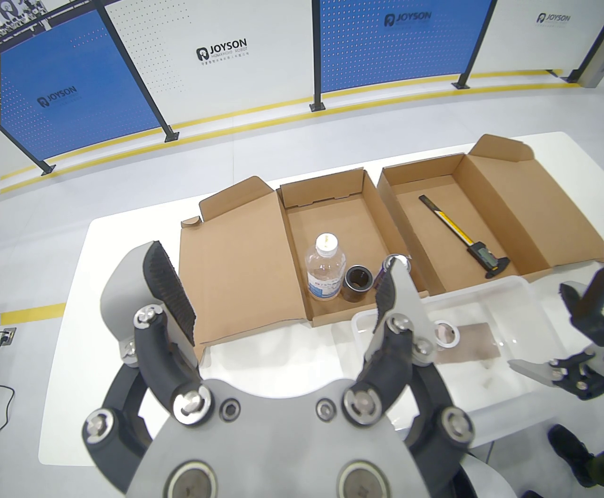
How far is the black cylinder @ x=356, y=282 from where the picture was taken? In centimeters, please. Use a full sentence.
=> From the lens, the black cylinder @ x=356, y=282 is about 42.2 centimeters away.
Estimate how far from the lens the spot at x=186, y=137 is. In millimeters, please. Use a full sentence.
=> The depth of the spot at x=186, y=137 is 2205 millimeters.
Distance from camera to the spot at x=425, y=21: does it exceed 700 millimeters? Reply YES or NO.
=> YES.
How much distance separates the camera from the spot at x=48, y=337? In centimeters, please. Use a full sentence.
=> The spot at x=48, y=337 is at a depth of 131.4 centimeters.
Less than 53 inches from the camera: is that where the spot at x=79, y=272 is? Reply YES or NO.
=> YES.
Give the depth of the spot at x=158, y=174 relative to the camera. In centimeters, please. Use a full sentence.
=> The camera is separated from the spot at x=158, y=174 by 197.0 centimeters.
